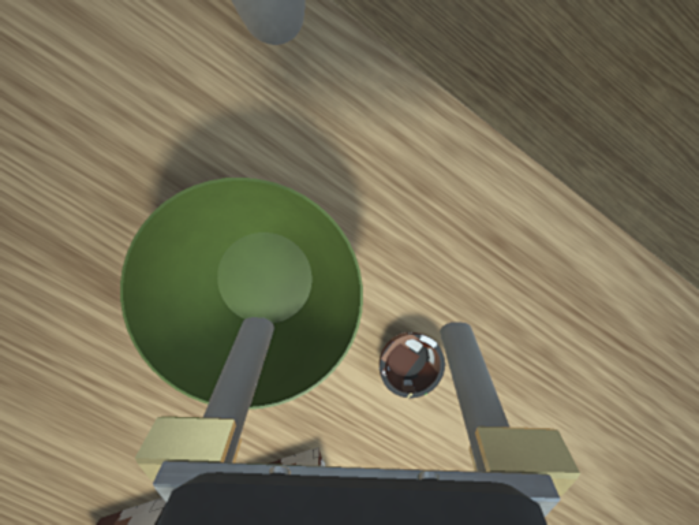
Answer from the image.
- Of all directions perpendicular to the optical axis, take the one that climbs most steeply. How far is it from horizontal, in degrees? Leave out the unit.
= 9
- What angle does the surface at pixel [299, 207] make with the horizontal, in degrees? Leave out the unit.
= 70
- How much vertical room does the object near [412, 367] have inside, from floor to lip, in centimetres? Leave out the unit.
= 2.0
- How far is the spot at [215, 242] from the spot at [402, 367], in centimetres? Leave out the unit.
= 20.9
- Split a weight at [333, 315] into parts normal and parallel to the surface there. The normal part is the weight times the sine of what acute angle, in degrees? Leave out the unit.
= 27
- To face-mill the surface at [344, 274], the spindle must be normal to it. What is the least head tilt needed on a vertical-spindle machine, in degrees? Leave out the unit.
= 67
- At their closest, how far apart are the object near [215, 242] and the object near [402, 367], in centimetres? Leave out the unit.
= 5.9
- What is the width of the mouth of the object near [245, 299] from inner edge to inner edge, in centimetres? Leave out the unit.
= 15.8
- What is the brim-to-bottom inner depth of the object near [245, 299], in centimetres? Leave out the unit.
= 7.5
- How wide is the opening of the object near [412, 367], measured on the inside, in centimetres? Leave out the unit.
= 5.2
